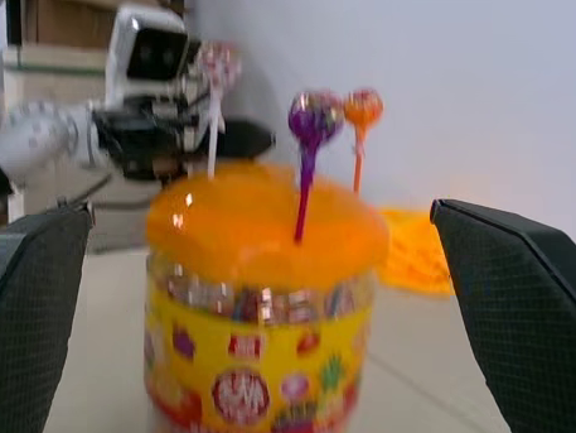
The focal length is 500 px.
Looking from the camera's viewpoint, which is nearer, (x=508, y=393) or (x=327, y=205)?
(x=508, y=393)

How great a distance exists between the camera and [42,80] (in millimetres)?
948

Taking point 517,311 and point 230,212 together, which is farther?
point 230,212

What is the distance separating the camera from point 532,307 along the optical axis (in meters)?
0.074

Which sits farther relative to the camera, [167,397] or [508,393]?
[167,397]

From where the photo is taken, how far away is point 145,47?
312 mm

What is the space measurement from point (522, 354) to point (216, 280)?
18.1 centimetres

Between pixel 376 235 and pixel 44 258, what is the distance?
221 mm

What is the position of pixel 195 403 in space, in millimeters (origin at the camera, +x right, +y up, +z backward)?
(-49, -98, -262)

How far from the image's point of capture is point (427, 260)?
2.325 feet

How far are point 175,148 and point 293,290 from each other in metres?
0.136

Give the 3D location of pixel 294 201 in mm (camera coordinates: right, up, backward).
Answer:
(3, 8, -264)

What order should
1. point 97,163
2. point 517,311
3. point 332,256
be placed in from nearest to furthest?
point 517,311
point 332,256
point 97,163

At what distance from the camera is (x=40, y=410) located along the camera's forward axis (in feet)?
0.235

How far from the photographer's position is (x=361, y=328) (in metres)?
0.282

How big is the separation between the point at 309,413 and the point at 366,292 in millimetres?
71

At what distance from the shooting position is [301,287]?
24.5 cm

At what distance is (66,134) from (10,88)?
0.742 meters

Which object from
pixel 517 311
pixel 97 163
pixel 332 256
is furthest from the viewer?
pixel 97 163

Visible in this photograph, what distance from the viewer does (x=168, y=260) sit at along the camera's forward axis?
258 millimetres

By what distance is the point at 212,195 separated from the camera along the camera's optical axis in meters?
0.264

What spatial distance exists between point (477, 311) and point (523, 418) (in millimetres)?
18

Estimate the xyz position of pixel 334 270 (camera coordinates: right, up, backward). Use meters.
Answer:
(0.023, -0.027, -0.252)
